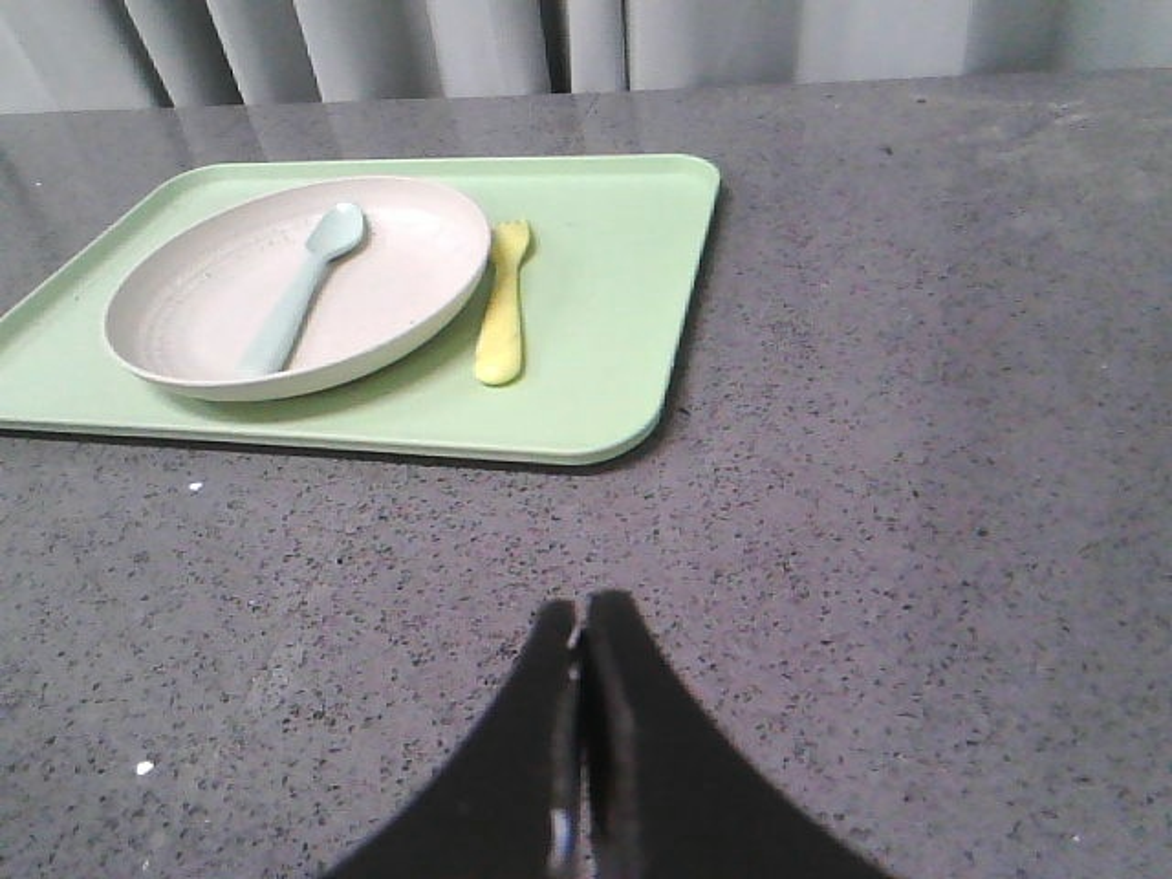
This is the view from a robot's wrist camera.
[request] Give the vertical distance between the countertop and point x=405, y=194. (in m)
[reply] 0.021 meters
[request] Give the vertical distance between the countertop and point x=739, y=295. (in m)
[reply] 0.000 meters
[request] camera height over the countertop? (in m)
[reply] 0.251 meters
